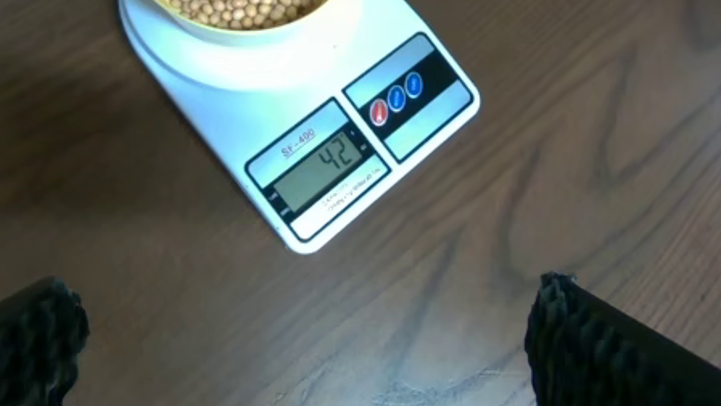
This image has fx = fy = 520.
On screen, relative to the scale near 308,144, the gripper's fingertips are lower.
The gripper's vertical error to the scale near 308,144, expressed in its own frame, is 7 cm down.
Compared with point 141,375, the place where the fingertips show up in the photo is higher.
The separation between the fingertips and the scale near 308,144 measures 20 cm.
